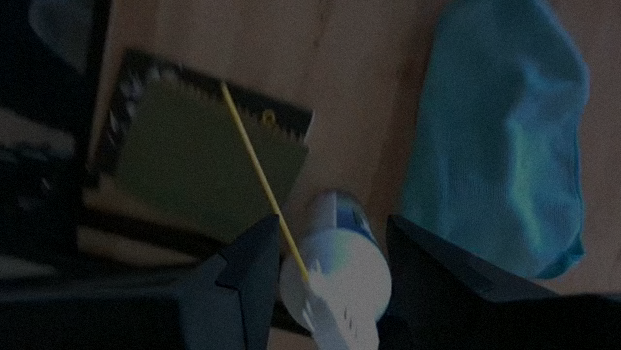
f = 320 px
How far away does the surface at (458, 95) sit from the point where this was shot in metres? 0.292
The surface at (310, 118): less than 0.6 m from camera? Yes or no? Yes.
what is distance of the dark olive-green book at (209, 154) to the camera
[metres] 0.317
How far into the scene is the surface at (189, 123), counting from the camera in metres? 0.318
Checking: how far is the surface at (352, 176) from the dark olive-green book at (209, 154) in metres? 0.147
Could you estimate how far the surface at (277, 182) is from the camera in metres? 0.314
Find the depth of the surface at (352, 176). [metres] 0.332
